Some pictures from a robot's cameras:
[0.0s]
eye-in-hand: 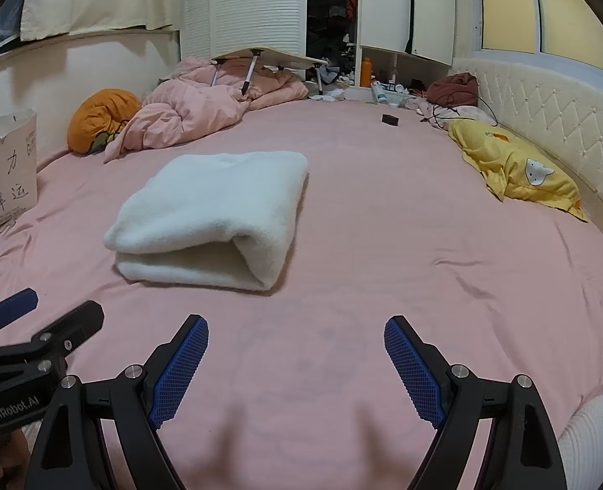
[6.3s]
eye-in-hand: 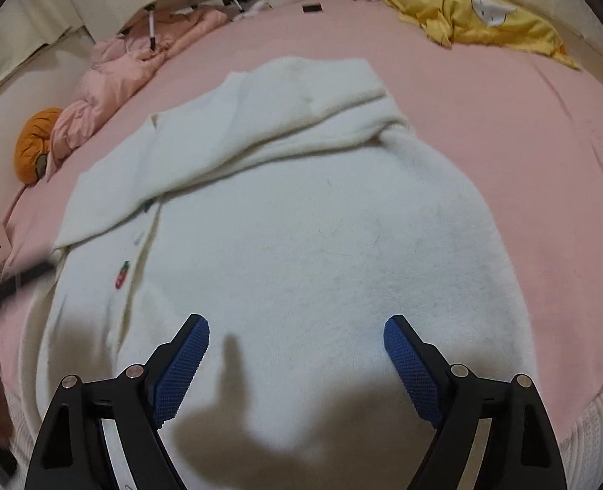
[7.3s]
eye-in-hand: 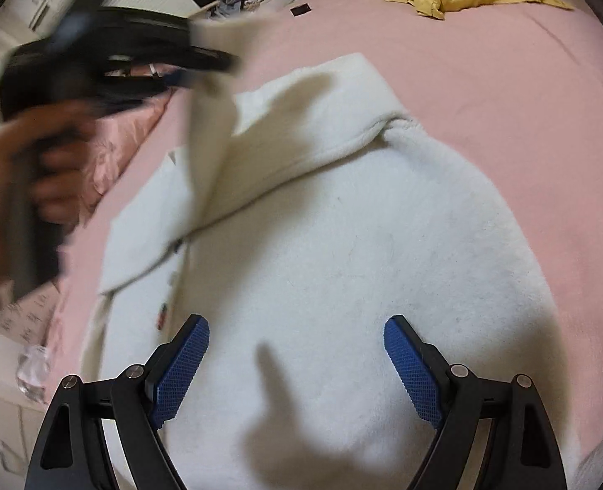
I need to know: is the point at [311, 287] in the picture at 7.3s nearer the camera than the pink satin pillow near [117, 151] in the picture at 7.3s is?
yes
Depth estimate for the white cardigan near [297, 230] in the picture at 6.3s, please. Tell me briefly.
Somewhere near 14.9 cm.
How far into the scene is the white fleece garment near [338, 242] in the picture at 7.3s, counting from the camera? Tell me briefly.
It's 14.3 cm away.
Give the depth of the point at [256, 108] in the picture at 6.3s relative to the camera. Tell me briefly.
I'd say 21.3 cm.
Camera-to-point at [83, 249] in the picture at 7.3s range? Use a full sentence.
The point at [83, 249] in the picture at 7.3s sits about 53.6 cm away.
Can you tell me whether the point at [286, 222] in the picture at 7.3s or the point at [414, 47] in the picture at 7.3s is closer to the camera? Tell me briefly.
The point at [286, 222] in the picture at 7.3s, it seems.
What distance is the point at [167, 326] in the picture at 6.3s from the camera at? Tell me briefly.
Estimated at 13.7 cm.
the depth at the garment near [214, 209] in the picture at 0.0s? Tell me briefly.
24.6 cm from the camera.
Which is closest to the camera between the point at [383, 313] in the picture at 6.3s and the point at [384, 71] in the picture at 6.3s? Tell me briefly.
The point at [383, 313] in the picture at 6.3s is nearer.
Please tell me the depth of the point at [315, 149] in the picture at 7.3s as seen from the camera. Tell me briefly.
I'd say 18.1 cm.
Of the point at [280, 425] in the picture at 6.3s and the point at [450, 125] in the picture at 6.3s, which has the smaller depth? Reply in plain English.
The point at [280, 425] in the picture at 6.3s, by the look of it.
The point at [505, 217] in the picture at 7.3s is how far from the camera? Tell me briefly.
Close to 8.5 cm.
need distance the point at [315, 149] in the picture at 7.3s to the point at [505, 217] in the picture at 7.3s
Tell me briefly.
13.7 cm or so.
